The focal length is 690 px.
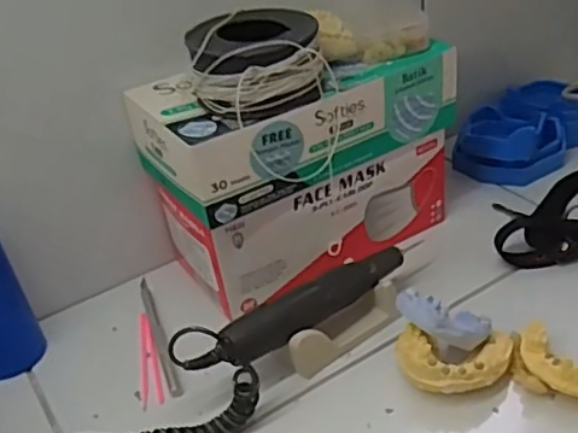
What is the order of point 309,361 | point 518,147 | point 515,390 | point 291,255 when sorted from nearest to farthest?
point 515,390
point 309,361
point 291,255
point 518,147

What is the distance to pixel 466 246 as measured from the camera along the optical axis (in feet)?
1.73

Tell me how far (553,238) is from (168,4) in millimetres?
361

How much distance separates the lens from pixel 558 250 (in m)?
0.49

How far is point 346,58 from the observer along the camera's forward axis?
48.6 centimetres

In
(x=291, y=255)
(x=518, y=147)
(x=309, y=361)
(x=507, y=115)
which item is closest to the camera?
(x=309, y=361)

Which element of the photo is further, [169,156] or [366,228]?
[366,228]

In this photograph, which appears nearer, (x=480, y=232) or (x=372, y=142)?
(x=372, y=142)

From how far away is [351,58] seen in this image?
19.22 inches

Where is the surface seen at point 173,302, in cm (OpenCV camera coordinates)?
(-8.5, 6.4, 51.6)

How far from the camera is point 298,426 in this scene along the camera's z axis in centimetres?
41.0

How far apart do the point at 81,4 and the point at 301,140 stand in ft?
0.72

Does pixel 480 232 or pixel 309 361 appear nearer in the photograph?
pixel 309 361

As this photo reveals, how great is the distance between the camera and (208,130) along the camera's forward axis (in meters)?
0.43

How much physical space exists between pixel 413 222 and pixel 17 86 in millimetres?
305

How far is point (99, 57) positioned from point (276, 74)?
19.8 centimetres

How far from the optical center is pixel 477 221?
0.55 metres

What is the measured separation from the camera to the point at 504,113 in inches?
24.82

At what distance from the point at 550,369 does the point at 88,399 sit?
289 millimetres

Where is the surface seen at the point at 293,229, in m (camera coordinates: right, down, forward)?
(0.004, 0.009, 0.483)

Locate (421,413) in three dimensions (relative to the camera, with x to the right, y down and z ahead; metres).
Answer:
(0.079, 0.117, 0.402)

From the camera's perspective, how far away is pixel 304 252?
1.635 ft
